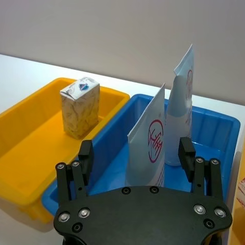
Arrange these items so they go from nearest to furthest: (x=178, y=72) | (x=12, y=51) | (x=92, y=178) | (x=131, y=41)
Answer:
(x=178, y=72)
(x=92, y=178)
(x=131, y=41)
(x=12, y=51)

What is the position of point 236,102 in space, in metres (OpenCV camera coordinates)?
(0.253, -0.045, 0.438)

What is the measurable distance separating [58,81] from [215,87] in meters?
0.334

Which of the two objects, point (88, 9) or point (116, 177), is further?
point (88, 9)

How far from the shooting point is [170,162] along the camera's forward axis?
301mm

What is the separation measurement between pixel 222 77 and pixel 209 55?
0.056 meters

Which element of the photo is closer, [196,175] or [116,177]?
[196,175]

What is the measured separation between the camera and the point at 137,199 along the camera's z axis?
0.370 feet

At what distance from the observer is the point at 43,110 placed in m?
0.391

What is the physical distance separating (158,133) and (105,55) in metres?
0.398

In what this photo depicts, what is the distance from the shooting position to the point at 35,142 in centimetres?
36.8

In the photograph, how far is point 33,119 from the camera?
378 mm

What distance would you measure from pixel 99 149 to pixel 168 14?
0.292m

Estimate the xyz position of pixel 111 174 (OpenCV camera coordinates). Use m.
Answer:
(-0.016, 0.080, 0.309)

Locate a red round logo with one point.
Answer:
(150,143)

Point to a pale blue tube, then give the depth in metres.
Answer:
(180, 102), 0.221 metres

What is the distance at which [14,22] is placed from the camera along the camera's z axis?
0.604 m

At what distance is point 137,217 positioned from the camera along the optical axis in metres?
0.103

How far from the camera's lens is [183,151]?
16.7 cm
